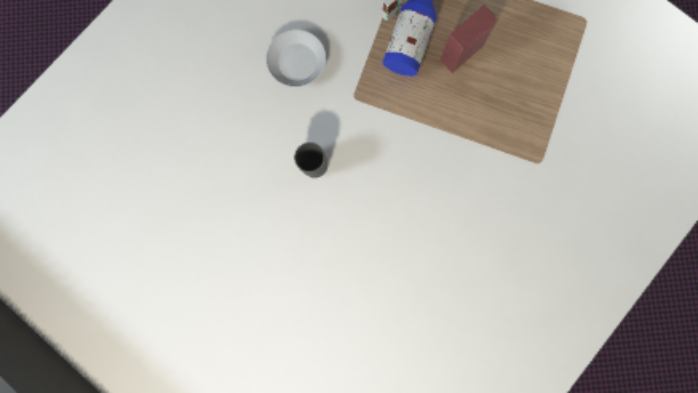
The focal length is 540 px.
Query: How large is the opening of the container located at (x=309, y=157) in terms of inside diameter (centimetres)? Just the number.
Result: 4.5
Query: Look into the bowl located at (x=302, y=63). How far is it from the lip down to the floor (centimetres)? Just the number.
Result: 2.0
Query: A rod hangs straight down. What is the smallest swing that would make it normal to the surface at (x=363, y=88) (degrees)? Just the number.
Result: 1
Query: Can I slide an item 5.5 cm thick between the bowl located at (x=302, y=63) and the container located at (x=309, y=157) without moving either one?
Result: Yes
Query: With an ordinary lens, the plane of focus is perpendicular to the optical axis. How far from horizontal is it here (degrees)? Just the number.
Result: 6
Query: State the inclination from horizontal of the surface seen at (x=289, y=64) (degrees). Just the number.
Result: 0
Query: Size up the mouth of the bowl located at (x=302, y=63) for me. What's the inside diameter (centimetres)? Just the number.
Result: 10.2
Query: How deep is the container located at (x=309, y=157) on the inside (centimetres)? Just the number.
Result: 8.0
